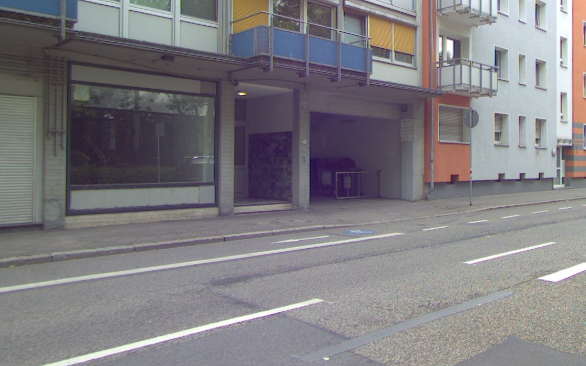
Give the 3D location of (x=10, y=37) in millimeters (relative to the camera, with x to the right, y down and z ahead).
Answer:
(-5419, -2708, 10215)

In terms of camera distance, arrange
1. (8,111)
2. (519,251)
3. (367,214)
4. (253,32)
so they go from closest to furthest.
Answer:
(519,251), (8,111), (253,32), (367,214)

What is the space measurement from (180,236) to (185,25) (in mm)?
5340

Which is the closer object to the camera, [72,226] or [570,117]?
[72,226]

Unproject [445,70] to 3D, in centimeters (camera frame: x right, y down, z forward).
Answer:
(549, -389, 1815)

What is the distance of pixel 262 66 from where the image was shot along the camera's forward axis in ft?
41.0

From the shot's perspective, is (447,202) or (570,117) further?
(570,117)

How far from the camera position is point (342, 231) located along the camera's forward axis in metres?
11.1

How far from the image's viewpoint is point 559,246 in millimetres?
8411

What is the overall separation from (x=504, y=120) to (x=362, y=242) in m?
15.5

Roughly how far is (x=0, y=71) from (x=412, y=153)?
12764 mm

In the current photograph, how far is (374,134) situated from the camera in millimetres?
19663

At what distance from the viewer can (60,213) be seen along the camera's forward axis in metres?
11.0

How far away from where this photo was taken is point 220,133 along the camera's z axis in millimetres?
13225

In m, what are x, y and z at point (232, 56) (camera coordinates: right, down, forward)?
(-1.43, -2.90, 12.28)

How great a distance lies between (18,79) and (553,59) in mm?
24171

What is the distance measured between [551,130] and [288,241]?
801 inches

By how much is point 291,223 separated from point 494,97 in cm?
1367

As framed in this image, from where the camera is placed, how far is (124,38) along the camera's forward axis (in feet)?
34.9

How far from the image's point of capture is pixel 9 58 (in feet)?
33.5

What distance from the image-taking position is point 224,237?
1036 centimetres

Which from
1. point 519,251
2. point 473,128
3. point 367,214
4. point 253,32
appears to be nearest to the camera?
point 519,251

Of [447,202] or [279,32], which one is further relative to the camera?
[447,202]
